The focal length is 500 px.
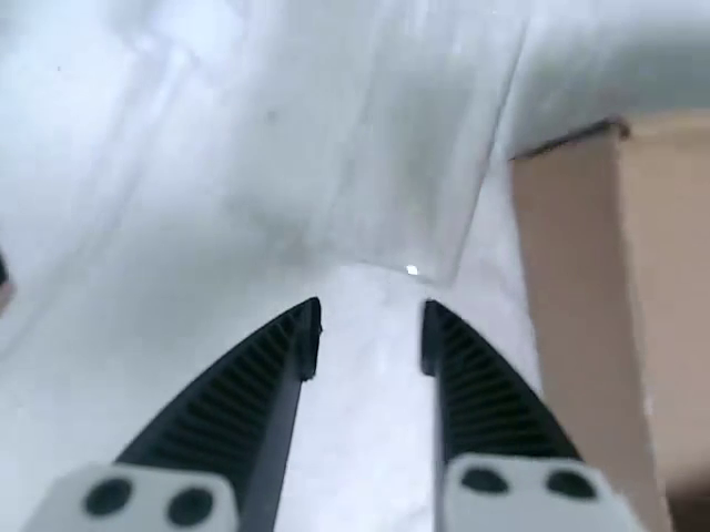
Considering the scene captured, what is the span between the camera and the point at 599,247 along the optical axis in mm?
136

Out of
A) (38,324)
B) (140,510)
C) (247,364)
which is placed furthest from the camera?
(38,324)

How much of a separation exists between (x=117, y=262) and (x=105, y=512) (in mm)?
99

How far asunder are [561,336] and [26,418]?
0.548ft

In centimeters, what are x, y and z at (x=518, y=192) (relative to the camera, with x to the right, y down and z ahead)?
(5.3, -2.5, 17.1)

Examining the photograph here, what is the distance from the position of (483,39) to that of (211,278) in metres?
0.118

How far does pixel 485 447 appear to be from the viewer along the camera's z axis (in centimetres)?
8.9

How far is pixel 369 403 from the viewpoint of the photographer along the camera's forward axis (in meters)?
0.169

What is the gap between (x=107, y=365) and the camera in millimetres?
154

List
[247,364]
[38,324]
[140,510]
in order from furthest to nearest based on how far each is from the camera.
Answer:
[38,324] → [247,364] → [140,510]

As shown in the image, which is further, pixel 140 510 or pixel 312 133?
pixel 312 133

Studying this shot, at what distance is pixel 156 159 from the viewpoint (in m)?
0.151

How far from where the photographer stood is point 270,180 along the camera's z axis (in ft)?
0.523

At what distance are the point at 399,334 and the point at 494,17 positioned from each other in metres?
0.110

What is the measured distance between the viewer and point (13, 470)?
148 mm

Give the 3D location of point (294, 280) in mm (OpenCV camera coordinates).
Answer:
(-23, 5, 163)

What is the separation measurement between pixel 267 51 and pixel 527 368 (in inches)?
5.36

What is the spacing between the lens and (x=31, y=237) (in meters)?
0.144

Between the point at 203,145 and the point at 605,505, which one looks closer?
the point at 605,505

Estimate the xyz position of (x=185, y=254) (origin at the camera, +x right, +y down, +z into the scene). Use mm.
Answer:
(-56, -4, 157)

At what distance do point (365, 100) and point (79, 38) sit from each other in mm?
84

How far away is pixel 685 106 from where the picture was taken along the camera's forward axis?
186 millimetres

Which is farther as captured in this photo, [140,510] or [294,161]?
[294,161]
